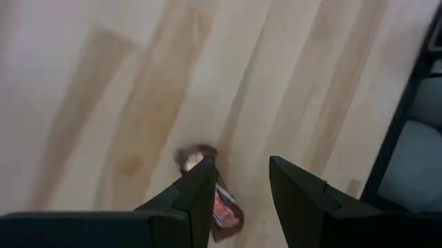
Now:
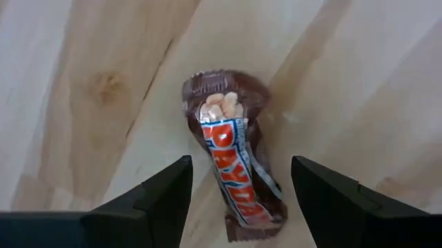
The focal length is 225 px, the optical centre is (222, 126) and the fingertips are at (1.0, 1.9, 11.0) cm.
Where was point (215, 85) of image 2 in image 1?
[191, 151]
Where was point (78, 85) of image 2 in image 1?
[117, 166]
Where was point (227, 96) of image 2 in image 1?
[197, 154]
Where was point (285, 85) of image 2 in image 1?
[224, 144]
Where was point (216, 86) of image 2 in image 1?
[191, 152]
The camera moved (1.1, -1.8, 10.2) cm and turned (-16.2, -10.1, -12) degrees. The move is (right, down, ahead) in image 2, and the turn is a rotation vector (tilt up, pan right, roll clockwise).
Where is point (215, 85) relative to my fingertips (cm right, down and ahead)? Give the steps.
Same point in image 1: (191, 151)
Lens distortion: small, but the point shifts too little to triangulate reliably
Depth ≈ 9.1 cm
Right of the camera = (x - centre x) · depth / focal length = (215 - 222) · 9.1 / 225 = -0.3 cm
Down from the camera = (y - centre y) · depth / focal length = (85 - 126) · 9.1 / 225 = -1.7 cm
Offset = (right, down, depth) - fingertips = (-0.3, -1.7, 9.1) - (1.0, 1.9, 11.0) = (-1.3, -3.6, -1.9) cm
Would closing now pinch that exact spot? no
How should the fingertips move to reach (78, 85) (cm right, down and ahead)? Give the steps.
Same point in image 1: (117, 166)
Lens distortion: small
Corrected for the turn = (117, 166) rotated by (16.2, 10.1, 12) degrees = (163, 84)
Shift in x = 163 - 78 = 85 px
Pixels from centre = 163 - 222 = -59 px
Depth = (focal length · move right - pixels from centre · move ahead) / shift = (225 · 1.1 - (-59) · 10.2) / 85 = (247.5 - (-601.8)) / 85 = 849.3 / 85 = 10.0 cm
Right of the camera = (x - centre x) · depth / focal length = (78 - 222) · 10.0 / 225 = -6.4 cm
Down from the camera = (y - centre y) · depth / focal length = (85 - 126) · 10.0 / 225 = -1.8 cm
Offset = (right, down, depth) - fingertips = (-6.4, -1.8, 10.0) - (1.0, 1.9, 11.0) = (-7.4, -3.7, -1.0) cm
Would closing now pinch that exact spot? no
